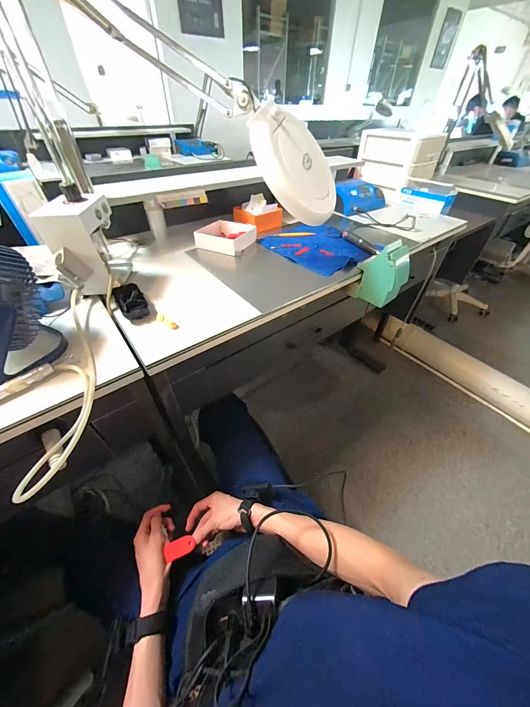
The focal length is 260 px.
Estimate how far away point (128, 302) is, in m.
0.510
